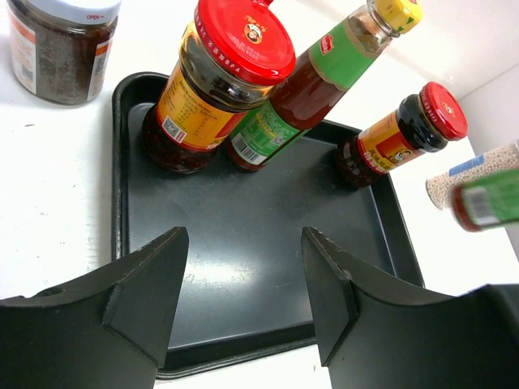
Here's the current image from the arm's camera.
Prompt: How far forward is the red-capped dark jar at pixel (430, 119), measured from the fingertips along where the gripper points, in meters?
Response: About 0.167 m, forward only.

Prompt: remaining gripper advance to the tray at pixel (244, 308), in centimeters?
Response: 1.5 cm.

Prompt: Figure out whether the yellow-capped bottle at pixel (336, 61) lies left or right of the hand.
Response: Right.

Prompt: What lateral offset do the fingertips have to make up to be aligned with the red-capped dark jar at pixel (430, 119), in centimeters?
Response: About 17.4 cm to the right.

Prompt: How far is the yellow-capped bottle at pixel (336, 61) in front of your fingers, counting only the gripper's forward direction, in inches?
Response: Still 4.8 in.

